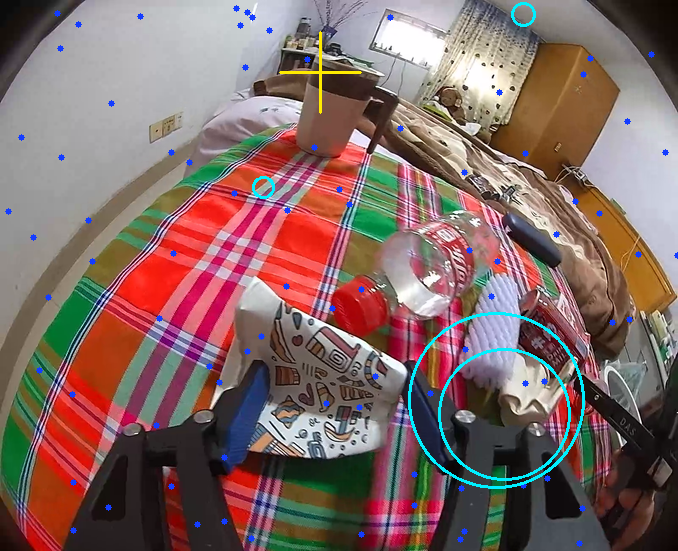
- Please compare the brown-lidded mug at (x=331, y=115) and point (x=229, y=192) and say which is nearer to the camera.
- Point (x=229, y=192)
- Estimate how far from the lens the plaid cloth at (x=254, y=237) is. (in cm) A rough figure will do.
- Around 18 centimeters
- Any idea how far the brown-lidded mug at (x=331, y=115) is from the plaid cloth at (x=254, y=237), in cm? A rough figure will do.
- Around 20 centimeters
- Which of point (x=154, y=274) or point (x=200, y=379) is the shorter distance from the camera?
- Point (x=200, y=379)
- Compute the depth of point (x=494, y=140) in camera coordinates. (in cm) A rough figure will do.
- Around 191 centimeters
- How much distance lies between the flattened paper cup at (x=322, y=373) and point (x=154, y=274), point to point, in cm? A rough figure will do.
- Around 13 centimeters
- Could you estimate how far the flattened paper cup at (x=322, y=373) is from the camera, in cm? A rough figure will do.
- Around 11 centimeters
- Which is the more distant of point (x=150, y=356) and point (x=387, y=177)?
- Point (x=387, y=177)
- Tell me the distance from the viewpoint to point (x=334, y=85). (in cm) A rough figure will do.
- Around 23 centimeters
